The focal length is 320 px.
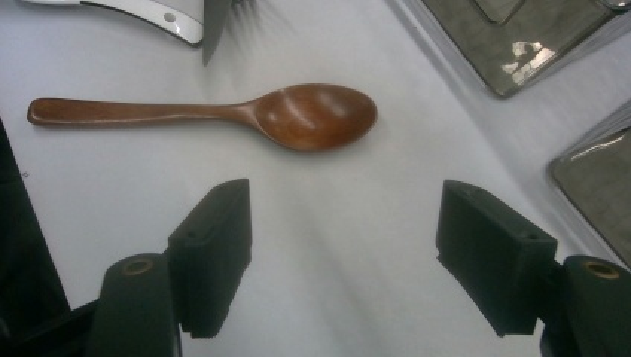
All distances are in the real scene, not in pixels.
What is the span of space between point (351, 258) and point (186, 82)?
138 millimetres

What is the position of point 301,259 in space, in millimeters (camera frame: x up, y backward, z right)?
(-42, -168, -7)

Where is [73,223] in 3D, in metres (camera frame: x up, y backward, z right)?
(-0.023, -0.160, -0.121)

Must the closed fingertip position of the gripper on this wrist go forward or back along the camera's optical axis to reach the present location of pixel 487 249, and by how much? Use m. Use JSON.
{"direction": "back", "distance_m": 0.036}

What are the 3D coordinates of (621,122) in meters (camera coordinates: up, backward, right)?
(0.030, -0.174, 0.166)

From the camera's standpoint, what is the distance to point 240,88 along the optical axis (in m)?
0.193

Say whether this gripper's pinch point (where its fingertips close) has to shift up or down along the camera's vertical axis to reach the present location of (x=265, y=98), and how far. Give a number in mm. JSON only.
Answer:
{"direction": "up", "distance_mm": 50}

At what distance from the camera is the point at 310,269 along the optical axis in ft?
0.549

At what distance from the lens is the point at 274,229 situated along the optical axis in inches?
6.74

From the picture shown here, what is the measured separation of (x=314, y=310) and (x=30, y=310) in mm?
160

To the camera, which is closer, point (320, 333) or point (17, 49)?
point (320, 333)

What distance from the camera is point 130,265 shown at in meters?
0.065

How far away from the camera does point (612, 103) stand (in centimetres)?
22.2

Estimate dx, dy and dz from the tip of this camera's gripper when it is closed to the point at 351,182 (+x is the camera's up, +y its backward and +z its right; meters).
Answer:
(0.004, -0.072, 0.012)

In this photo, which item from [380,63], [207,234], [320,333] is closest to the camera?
[207,234]

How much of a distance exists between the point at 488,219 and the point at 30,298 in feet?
0.771

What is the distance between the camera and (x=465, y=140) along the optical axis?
20.0 centimetres

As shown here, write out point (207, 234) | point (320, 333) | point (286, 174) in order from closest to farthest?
point (207, 234), point (320, 333), point (286, 174)

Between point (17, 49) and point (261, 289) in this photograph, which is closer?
point (261, 289)

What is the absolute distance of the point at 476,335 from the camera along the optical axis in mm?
168

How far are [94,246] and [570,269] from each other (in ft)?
0.611

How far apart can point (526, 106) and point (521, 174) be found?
0.049m

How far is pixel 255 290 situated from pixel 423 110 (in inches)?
5.71

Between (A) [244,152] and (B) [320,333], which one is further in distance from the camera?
(A) [244,152]

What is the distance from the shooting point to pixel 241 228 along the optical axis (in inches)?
3.55

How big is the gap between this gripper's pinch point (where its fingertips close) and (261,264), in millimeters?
74

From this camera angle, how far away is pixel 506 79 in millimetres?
199
